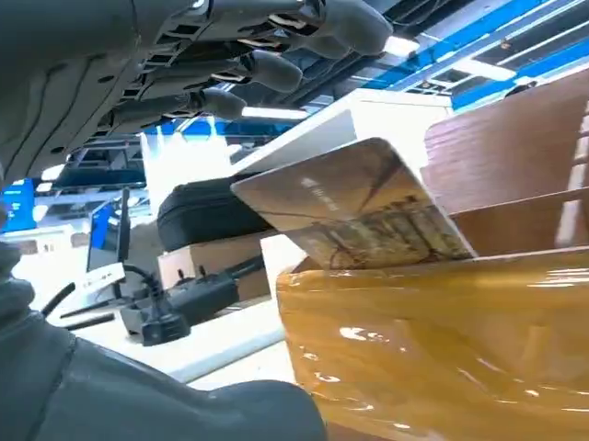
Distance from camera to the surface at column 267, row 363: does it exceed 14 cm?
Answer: yes
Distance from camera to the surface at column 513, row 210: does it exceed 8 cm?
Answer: yes
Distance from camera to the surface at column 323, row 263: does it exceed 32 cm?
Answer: no
